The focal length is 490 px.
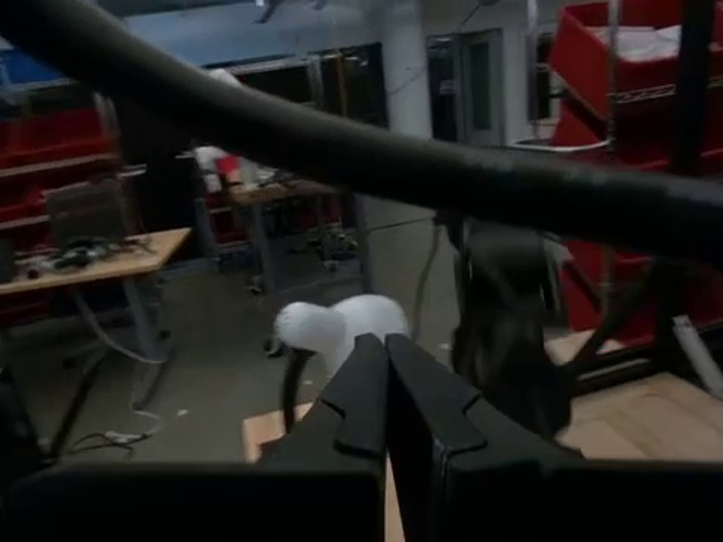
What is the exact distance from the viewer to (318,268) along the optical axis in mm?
3636

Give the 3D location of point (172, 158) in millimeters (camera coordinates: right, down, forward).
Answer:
(-1448, -857, 3643)

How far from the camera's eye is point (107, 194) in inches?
120.81

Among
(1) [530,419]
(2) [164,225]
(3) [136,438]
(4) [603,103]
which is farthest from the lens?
(2) [164,225]

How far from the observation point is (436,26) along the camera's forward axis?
493.9 cm

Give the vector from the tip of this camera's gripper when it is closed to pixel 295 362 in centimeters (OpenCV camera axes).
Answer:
(-8.6, 9.5, 50.2)

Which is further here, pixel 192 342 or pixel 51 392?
pixel 192 342

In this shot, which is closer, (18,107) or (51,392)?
(51,392)

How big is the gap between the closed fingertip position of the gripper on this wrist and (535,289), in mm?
308

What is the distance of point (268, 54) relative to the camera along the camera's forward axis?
15.176 feet

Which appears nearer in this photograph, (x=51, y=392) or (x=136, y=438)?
(x=136, y=438)

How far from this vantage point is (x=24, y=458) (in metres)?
1.999

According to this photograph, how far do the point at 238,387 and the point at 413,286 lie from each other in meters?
1.599

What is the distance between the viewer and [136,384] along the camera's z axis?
2.794 m

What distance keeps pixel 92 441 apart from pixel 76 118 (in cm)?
219.1

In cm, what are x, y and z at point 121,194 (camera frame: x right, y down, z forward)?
(-157.6, -49.8, 309.5)

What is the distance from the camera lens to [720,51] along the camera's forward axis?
62.37 inches

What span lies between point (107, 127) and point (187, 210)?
848 mm

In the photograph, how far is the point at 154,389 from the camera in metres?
2.720

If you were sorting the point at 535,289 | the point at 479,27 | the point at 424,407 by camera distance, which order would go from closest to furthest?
1. the point at 424,407
2. the point at 535,289
3. the point at 479,27

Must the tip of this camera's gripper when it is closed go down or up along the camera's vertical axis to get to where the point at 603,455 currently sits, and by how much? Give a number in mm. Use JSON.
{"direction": "down", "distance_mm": 253}

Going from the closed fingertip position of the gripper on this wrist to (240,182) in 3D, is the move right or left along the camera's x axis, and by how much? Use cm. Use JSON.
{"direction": "left", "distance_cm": 66.9}

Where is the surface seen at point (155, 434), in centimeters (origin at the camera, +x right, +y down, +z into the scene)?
(-101.1, 80.4, 231.9)

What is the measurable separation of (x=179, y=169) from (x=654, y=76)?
3140 millimetres

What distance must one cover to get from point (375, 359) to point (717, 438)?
0.867 meters

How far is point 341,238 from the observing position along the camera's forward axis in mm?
3985

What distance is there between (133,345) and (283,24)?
10.863 feet
